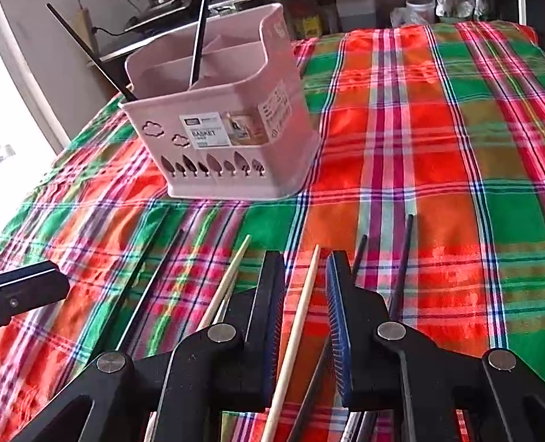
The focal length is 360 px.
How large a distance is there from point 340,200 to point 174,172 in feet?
0.537

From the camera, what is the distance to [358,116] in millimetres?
351

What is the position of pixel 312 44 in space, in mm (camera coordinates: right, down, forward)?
(61, -283, 529)

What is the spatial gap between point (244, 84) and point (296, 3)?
1.343m

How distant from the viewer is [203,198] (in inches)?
13.39

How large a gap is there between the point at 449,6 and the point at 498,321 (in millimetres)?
1425

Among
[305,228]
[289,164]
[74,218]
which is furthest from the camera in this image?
[74,218]

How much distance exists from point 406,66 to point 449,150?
0.193 m

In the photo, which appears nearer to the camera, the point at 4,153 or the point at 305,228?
the point at 305,228

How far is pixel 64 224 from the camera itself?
388 millimetres

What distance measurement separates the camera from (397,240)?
0.771 feet

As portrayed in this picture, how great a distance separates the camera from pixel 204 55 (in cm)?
27.7

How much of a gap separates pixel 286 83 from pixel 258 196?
0.323 feet

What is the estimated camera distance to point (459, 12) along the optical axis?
3.700ft

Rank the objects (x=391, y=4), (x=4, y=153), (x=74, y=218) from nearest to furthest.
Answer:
(x=74, y=218) → (x=391, y=4) → (x=4, y=153)

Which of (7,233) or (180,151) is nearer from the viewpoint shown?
(180,151)

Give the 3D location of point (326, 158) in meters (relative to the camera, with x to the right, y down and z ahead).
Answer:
(0.048, -0.055, 0.317)

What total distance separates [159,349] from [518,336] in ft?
0.744

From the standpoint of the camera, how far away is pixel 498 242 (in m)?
0.202

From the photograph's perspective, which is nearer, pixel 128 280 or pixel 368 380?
pixel 368 380

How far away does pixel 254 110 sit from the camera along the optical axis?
0.249 metres

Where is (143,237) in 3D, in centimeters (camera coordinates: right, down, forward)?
(-12.2, 1.8, 32.5)

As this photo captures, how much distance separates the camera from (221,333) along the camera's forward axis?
0.082 m
